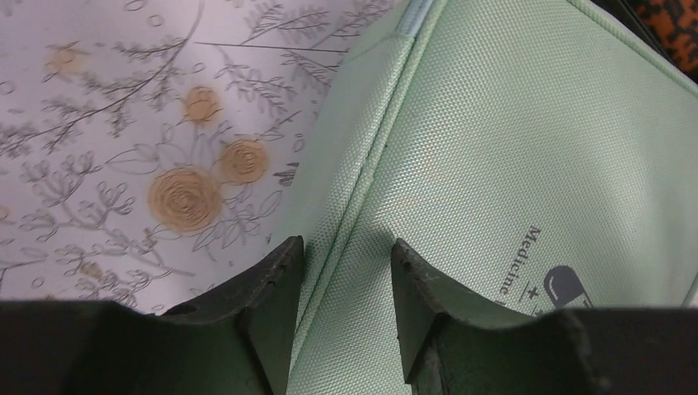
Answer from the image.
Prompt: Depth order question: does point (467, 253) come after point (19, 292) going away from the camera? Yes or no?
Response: no

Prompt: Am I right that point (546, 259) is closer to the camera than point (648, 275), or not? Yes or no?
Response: yes

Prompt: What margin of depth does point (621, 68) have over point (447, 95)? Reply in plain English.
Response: Point (621, 68) is 2.8 centimeters farther back.

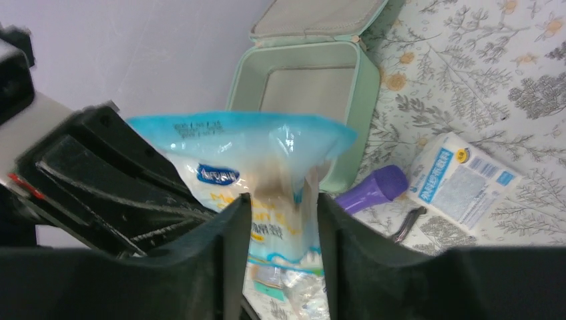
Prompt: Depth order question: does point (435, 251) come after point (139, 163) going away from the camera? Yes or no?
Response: yes

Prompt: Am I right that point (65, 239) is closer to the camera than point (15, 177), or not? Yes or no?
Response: no

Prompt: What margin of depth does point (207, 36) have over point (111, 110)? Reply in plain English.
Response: Point (207, 36) is 41.5 centimeters farther back.

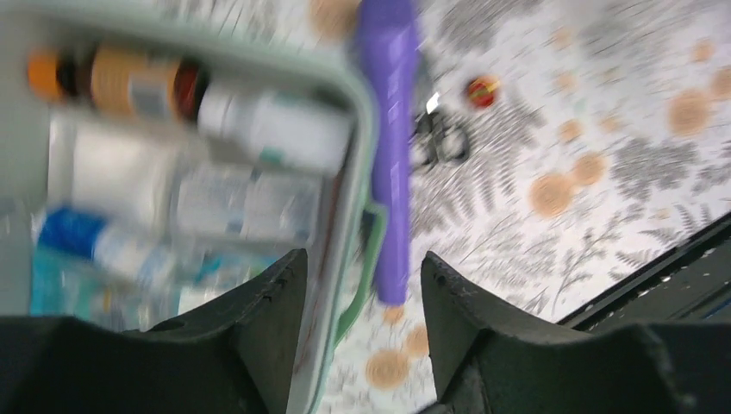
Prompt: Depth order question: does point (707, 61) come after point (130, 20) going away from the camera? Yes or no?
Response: yes

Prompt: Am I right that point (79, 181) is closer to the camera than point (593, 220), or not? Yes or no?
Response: yes

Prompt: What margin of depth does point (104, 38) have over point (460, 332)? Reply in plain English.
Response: Point (104, 38) is 16.0 centimeters farther back.

